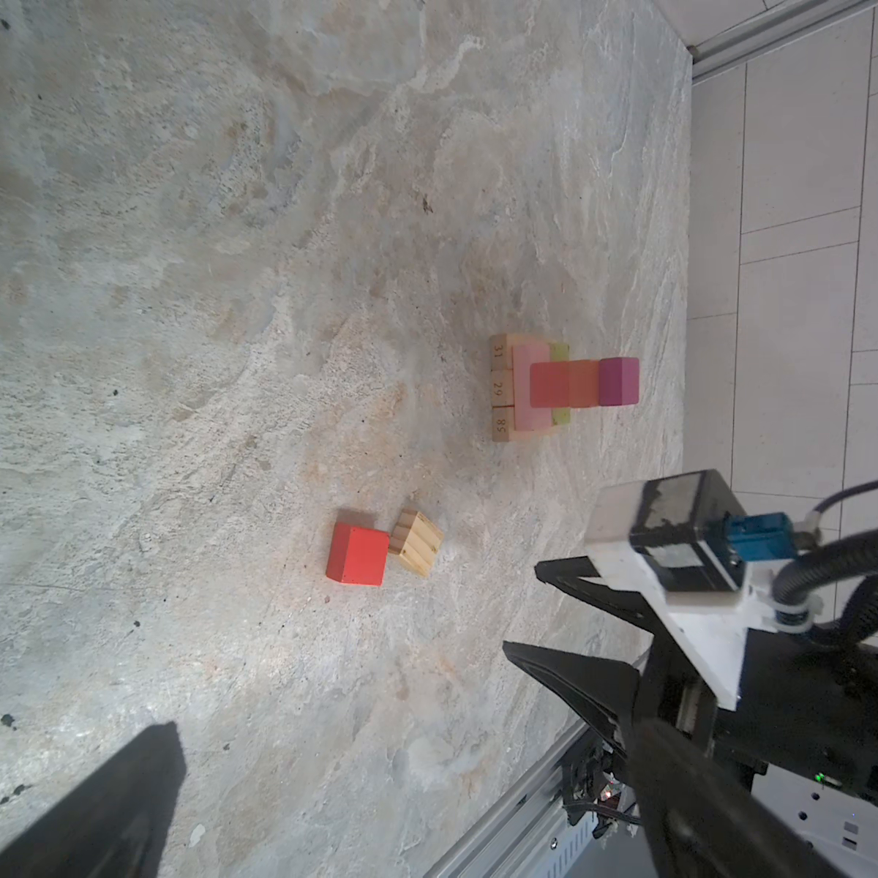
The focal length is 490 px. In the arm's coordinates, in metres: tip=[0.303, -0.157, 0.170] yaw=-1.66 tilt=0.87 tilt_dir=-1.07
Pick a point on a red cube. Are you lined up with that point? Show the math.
Red cube: pixel (361, 546)
Going straight down, the gripper lands at: (134, 588)
Gap right in the picture: about 0.111 m
Gap up in the picture: about 0.004 m
Picture right, in the arm's axes = (cos(yaw), sin(yaw)) = (cos(-1.66), sin(-1.66)) = (-0.089, -0.996)
Picture up, in the arm's axes = (-sin(yaw), cos(yaw)) = (0.996, -0.089)
Move = gap right * picture right + gap up * picture up = 0.111 * (-0.089, -0.996) + 0.004 * (0.996, -0.089) = (-0.006, -0.111) m
New position = tip + move = (0.303, -0.157) + (-0.006, -0.111) = (0.297, -0.268) m
Distance to move = sqrt((-0.006)^2 + (-0.111)^2) = 0.111 m
Lined up (within 0.02 m)? 0.111 >= 0.02, so no
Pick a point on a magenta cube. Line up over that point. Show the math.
Magenta cube: pixel (619, 370)
Going straight down, the gripper lands at: (134, 588)
Gap right in the picture: about 0.295 m
Gap up in the picture: about 0.108 m
Picture right, in the arm's axes = (cos(yaw), sin(yaw)) = (cos(-1.66), sin(-1.66)) = (-0.089, -0.996)
Picture up, in the arm's axes = (-sin(yaw), cos(yaw)) = (0.996, -0.089)
Move = gap right * picture right + gap up * picture up = 0.295 * (-0.089, -0.996) + 0.108 * (0.996, -0.089) = (0.081, -0.303) m
New position = tip + move = (0.303, -0.157) + (0.081, -0.303) = (0.384, -0.460) m
Distance to move = sqrt(0.081^2 + (-0.303)^2) = 0.314 m
Lined up before moving (within 0.02 m)? 0.314 >= 0.02, so no
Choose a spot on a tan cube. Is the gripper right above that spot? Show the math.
Tan cube: pixel (414, 543)
Going straight down, the gripper lands at: (134, 588)
Gap right in the picture: about 0.157 m
Gap up in the picture: about -0.001 m
Picture right, in the arm's axes = (cos(yaw), sin(yaw)) = (cos(-1.66), sin(-1.66)) = (-0.089, -0.996)
Picture up, in the arm's axes = (-sin(yaw), cos(yaw)) = (0.996, -0.089)
Move = gap right * picture right + gap up * picture up = 0.157 * (-0.089, -0.996) + (-0.001) * (0.996, -0.089) = (-0.015, -0.156) m
New position = tip + move = (0.303, -0.157) + (-0.015, -0.156) = (0.288, -0.313) m
Distance to move = sqrt((-0.015)^2 + (-0.156)^2) = 0.157 m
Lined up (within 0.02 m)? 0.157 >= 0.02, so no
